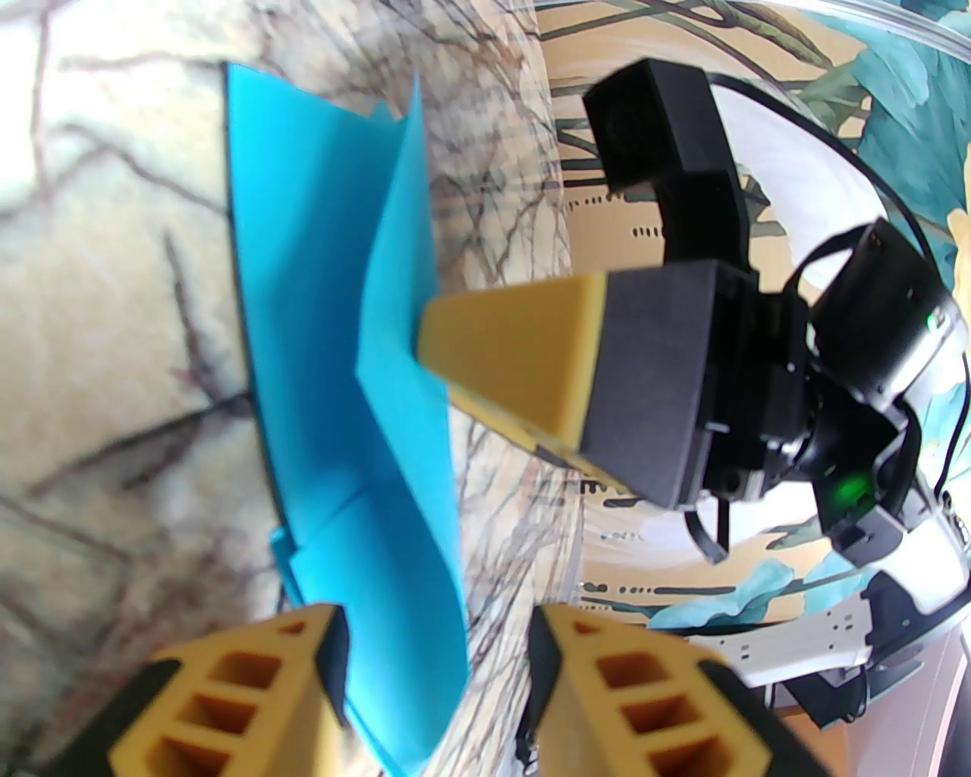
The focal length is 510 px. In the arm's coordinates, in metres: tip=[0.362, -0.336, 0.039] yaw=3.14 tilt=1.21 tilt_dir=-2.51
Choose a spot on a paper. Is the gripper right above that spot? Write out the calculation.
Paper: pixel (327, 304)
Going straight down, the gripper lands at: (295, 585)
Gap right in the picture ≈ 0.008 m
Gap up in the picture ≈ 0.064 m
Picture right, in the arm's axes = (cos(yaw), sin(yaw)) = (cos(3.14), sin(3.14)) = (-1.000, 0.002)
Picture up, in the arm's axes = (-sin(yaw), cos(yaw)) = (-0.002, -1.000)
Move = gap right * picture right + gap up * picture up = 0.008 * (-1.000, 0.002) + 0.064 * (-0.002, -1.000) = (-0.008, -0.064) m
Target = tip + move = (0.362, -0.336) + (-0.008, -0.064) = (0.354, -0.400) m
Distance to move = sqrt((-0.008)^2 + (-0.064)^2) = 0.064 m
Lined up (within 0.02 m)? 0.064 >= 0.02, so no
